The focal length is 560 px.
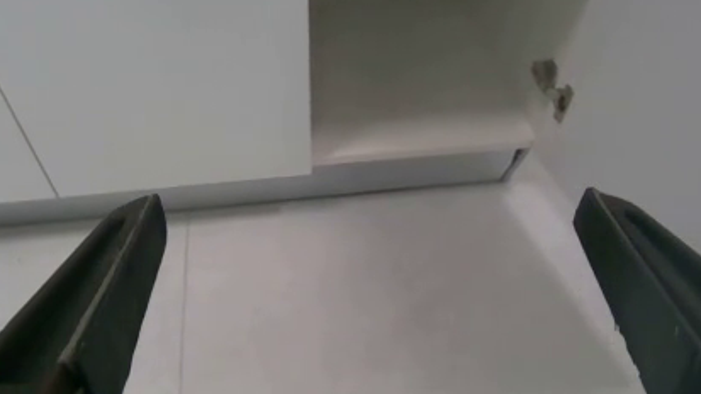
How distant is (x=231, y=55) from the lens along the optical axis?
70.6cm

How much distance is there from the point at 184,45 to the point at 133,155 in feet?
0.638

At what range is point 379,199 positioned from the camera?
991 millimetres

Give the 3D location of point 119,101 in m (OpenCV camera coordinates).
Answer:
(-0.299, -0.123, 0.720)

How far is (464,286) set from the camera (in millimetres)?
881

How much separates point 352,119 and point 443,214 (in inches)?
9.03

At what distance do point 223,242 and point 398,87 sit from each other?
40.0cm

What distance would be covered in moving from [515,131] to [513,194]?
149 mm

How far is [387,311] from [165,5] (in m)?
0.513

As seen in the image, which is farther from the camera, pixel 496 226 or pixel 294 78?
pixel 496 226

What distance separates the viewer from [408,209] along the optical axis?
0.980 m

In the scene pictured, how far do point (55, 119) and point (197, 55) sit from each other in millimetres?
211

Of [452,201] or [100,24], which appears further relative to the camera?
[452,201]

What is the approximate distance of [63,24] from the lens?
63.6 centimetres

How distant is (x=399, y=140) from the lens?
89.3 cm

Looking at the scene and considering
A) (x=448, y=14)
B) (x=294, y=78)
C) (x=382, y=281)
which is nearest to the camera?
(x=294, y=78)

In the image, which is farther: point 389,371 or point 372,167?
point 372,167

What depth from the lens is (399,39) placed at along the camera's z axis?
1083mm

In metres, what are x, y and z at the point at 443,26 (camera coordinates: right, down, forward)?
(0.179, -0.330, 1.119)

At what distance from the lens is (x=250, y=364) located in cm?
77.0

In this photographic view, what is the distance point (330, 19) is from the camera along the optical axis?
3.657 ft

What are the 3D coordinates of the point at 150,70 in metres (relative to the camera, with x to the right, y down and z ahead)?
(-0.250, -0.156, 0.697)

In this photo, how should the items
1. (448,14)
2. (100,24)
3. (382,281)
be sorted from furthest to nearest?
(448,14), (382,281), (100,24)
